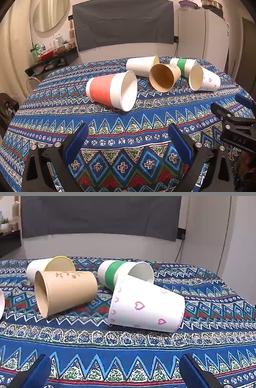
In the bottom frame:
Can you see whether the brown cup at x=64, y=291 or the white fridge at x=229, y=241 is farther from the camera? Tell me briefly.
Farther: the white fridge
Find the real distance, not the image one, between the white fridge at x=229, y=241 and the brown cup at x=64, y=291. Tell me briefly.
About 805 mm, straight-line.
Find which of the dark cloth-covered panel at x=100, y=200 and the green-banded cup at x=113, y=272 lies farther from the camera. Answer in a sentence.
The dark cloth-covered panel sits farther back.
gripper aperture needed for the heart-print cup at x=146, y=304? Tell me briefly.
Approximately 57 mm.
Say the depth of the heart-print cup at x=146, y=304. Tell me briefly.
Roughly 182 mm.
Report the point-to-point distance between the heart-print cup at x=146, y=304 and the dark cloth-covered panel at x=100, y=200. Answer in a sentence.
The distance is about 1003 mm.
